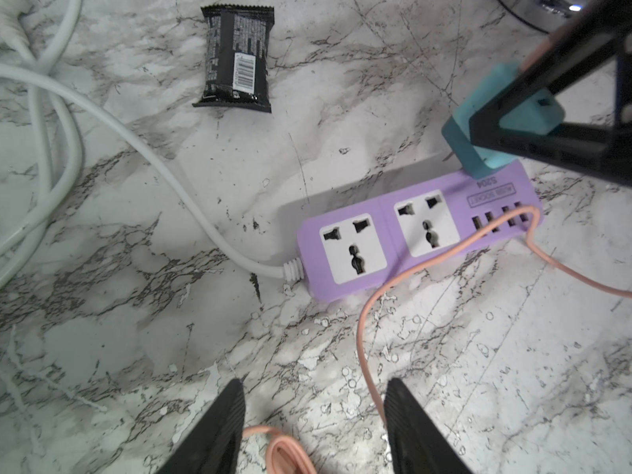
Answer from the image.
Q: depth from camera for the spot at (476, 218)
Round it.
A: around 17 cm
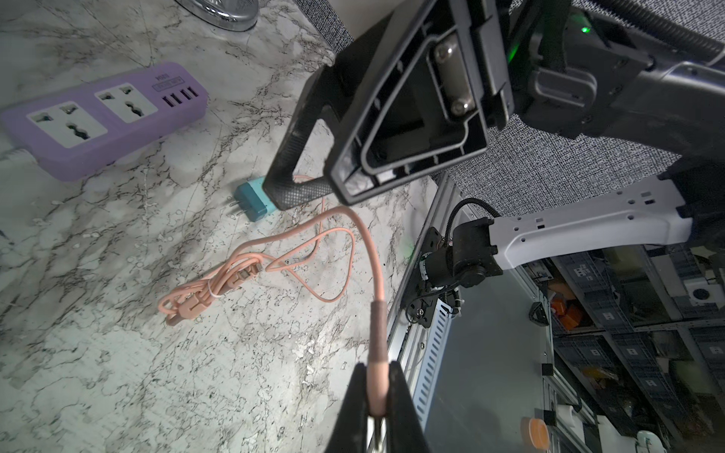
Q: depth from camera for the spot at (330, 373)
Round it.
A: around 31 cm
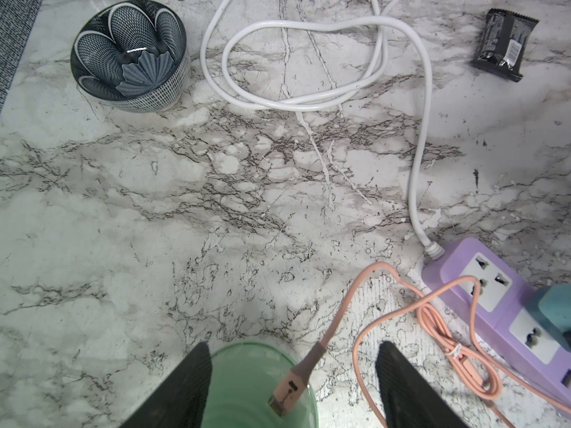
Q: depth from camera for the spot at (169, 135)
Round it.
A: around 27 cm
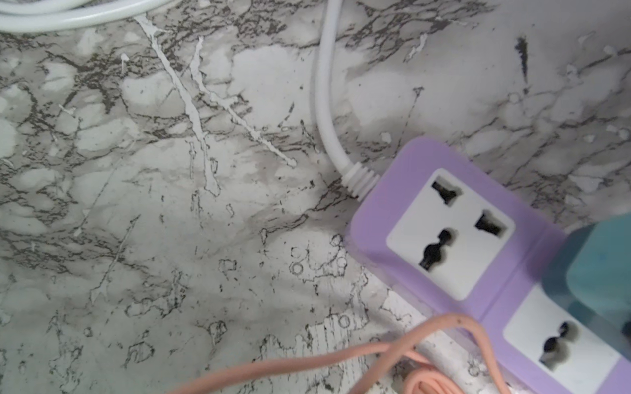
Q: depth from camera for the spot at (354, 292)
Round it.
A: around 15 cm
